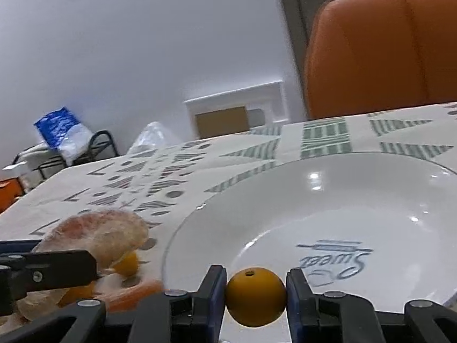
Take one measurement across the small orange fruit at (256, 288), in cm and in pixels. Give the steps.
Actual span ~ 1.9 cm
Endpoints: (256, 267), (256, 326)
Span in the image = 326 - 267 = 59 px
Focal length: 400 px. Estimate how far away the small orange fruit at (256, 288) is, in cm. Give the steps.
Distance = focal length * actual span / span in the image = 400 * 1.9 / 59 = 12.9 cm
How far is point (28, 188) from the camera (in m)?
2.065
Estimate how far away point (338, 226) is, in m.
0.296
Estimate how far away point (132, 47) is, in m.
1.775
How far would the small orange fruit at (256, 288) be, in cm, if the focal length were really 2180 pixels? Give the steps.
Distance = focal length * actual span / span in the image = 2180 * 1.9 / 59 = 70.2 cm
